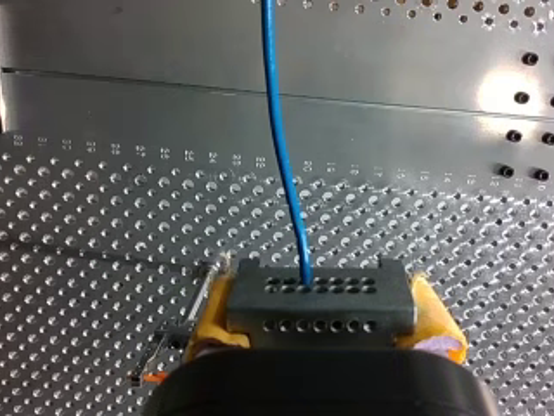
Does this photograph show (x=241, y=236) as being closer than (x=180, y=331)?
No

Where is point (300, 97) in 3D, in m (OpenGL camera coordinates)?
(0.019, 0.089, -0.425)

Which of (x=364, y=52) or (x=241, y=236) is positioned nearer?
(x=364, y=52)

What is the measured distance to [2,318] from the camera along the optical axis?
496mm

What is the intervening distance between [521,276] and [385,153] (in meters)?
0.172

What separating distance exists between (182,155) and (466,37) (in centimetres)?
24.7

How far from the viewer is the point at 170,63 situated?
423mm

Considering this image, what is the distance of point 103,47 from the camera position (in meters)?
0.423

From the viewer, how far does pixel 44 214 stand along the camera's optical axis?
0.465 meters

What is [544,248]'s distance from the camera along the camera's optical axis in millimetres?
448

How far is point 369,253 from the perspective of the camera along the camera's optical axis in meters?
0.460

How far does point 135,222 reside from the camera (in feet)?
1.520

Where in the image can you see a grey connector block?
[319, 300]

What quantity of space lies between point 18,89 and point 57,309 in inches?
7.69

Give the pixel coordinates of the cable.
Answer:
(284, 156)

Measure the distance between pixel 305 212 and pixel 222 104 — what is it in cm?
11.3

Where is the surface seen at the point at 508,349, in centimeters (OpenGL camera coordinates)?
(21.8, -13.3, -47.8)

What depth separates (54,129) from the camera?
17.48 inches

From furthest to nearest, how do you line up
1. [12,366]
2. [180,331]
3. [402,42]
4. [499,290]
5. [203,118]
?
[12,366], [499,290], [203,118], [402,42], [180,331]
